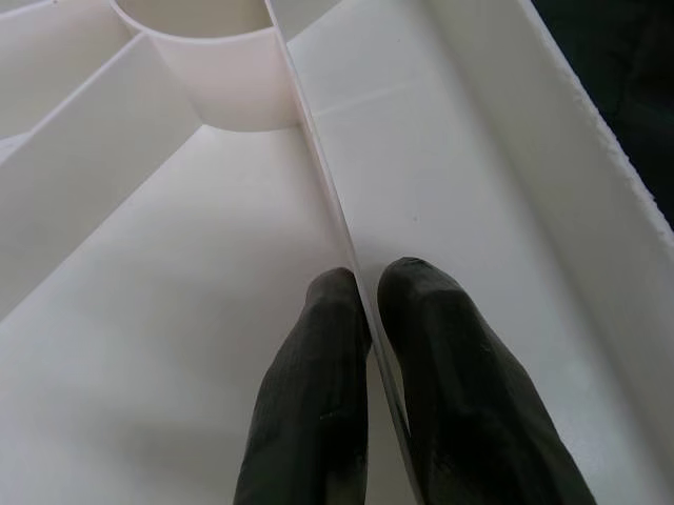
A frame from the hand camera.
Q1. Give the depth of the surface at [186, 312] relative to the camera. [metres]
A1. 0.114 m

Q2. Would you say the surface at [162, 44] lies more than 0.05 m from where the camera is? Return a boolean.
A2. true

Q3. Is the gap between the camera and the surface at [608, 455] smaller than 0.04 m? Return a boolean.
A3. false

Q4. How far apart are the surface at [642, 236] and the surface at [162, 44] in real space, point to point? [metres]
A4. 0.126 m

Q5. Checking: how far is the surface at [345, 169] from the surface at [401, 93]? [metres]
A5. 0.032 m

